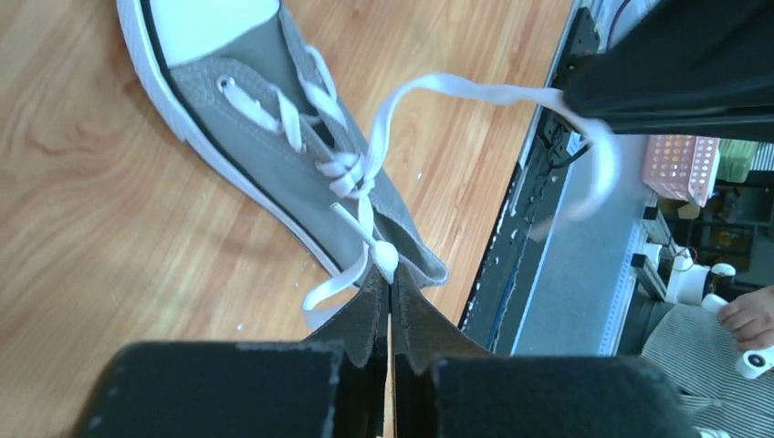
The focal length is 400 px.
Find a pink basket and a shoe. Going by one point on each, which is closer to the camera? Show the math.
Pink basket: at (681, 164), depth ≈ 75.4 cm
Shoe: at (232, 72), depth ≈ 19.4 cm
Depths: 19.4 < 75.4
Closer to the camera: shoe
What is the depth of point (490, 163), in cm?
43.3
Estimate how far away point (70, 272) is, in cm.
19.6
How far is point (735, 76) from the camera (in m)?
0.121
